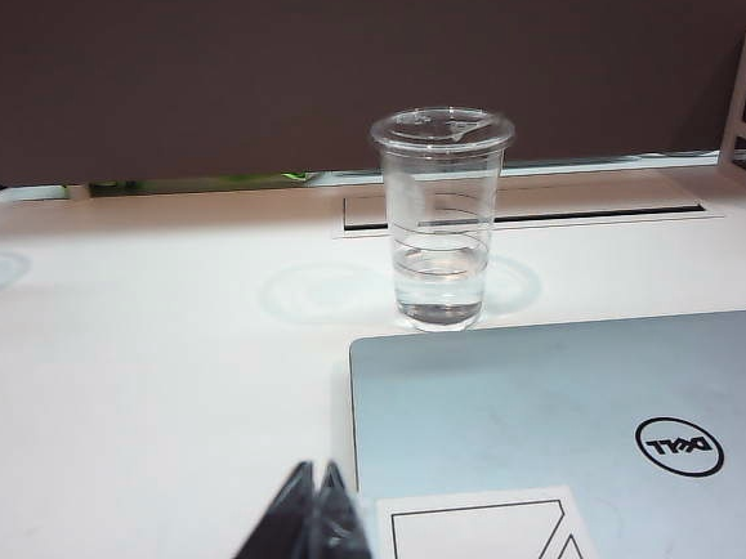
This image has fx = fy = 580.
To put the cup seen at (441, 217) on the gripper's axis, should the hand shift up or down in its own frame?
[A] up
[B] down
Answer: [B]
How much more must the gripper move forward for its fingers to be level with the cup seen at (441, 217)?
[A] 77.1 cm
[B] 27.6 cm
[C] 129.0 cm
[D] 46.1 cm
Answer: [B]
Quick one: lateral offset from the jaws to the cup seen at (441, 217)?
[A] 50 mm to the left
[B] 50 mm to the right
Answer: [B]
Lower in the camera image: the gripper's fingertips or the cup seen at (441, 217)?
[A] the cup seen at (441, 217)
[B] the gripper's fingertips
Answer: [B]
